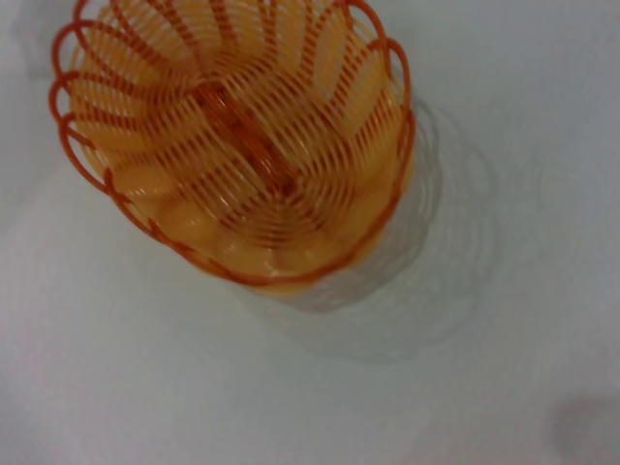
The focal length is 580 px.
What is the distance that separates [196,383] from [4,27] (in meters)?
0.256

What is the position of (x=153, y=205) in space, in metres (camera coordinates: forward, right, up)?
(0.247, -0.068, 0.012)

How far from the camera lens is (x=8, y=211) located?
30.2cm

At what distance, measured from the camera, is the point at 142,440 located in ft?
0.811

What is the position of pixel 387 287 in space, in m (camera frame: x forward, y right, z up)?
(0.261, 0.032, -0.023)

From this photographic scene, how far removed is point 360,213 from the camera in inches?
9.78

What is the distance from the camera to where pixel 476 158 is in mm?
281

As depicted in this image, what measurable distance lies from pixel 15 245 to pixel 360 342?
17.7cm

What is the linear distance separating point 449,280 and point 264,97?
0.399 ft

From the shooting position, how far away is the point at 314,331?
25.7cm

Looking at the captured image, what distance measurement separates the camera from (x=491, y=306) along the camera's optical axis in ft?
0.825

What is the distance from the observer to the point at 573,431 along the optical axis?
229 mm

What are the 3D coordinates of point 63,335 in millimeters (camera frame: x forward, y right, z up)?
(270, -116, -46)

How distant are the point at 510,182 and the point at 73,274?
0.690 feet

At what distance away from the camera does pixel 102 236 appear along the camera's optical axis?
289 mm

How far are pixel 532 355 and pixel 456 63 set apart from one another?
6.06 inches

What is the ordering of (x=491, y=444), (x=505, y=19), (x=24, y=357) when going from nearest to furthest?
(x=491, y=444), (x=24, y=357), (x=505, y=19)

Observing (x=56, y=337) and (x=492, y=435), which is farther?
(x=56, y=337)

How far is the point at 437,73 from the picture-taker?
30.6 cm

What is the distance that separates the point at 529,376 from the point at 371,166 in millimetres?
108

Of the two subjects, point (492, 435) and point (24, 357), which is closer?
point (492, 435)

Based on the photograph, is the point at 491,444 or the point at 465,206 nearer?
the point at 491,444

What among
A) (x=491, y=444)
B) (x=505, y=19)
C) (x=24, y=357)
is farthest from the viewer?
(x=505, y=19)
